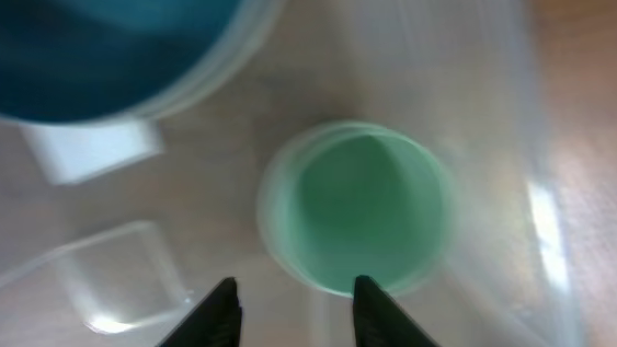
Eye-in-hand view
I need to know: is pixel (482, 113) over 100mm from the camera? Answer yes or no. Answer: Yes.
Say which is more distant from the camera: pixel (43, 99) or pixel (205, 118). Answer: Pixel (205, 118).
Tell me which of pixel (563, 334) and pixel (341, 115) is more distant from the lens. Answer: Pixel (563, 334).
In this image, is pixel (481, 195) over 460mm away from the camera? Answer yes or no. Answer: No.
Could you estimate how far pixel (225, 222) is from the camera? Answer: ~247mm.
